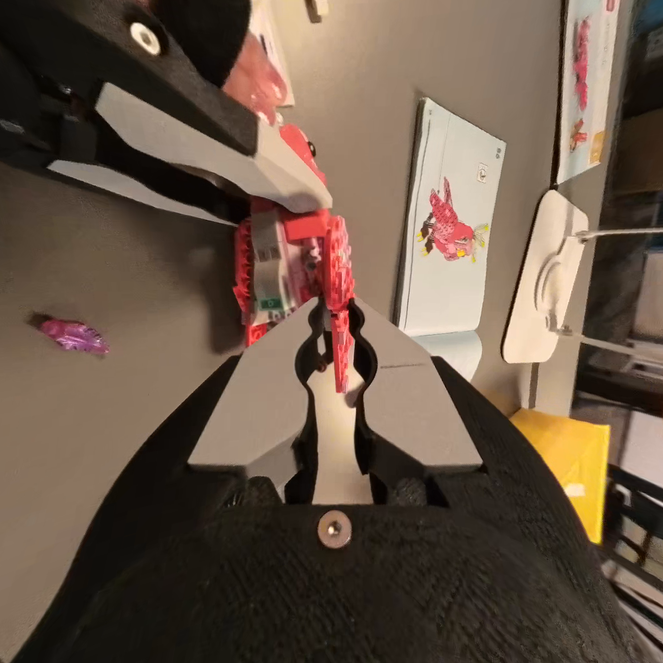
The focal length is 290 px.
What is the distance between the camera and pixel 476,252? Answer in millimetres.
about 306 mm
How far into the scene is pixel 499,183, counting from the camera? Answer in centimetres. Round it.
about 30 cm
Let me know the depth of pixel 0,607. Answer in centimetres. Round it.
about 16 cm
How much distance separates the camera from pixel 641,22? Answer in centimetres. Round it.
about 180 cm
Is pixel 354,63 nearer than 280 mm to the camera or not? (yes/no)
yes
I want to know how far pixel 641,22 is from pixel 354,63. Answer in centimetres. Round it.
about 312 cm
